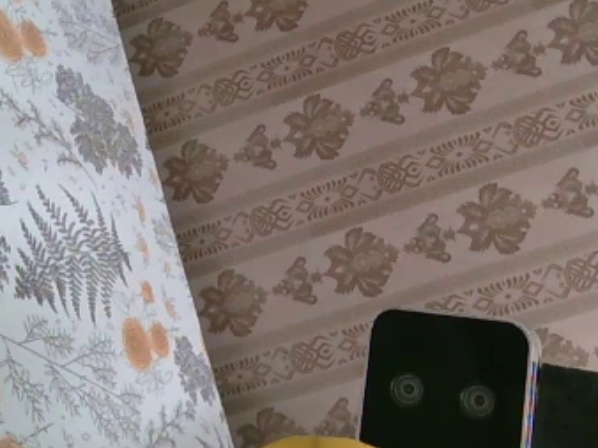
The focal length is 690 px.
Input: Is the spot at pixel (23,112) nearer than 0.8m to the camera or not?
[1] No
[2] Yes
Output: [2]
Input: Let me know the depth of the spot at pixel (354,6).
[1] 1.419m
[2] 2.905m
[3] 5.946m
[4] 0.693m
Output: [4]
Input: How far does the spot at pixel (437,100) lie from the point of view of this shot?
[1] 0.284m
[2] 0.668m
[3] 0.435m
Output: [2]
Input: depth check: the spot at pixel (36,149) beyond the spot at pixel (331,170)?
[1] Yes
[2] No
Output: [2]
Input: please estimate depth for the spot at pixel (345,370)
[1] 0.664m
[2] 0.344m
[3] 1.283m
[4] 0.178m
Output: [1]
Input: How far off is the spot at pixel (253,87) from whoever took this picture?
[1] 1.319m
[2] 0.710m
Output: [2]
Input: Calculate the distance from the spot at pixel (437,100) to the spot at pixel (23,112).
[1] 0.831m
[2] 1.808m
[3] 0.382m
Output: [3]
